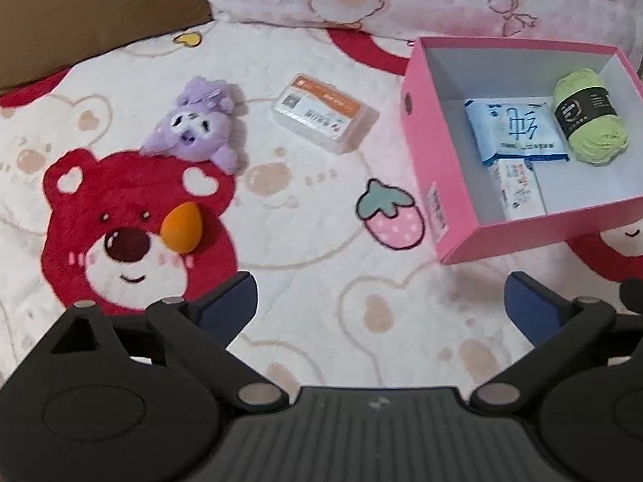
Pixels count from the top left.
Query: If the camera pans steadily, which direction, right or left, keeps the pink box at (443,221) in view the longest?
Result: right
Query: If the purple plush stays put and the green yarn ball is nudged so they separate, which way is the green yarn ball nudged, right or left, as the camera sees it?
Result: right
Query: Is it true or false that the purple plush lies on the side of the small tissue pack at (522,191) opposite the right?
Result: true
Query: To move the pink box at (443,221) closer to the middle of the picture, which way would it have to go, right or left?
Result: left
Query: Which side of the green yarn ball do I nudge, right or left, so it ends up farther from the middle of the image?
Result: left
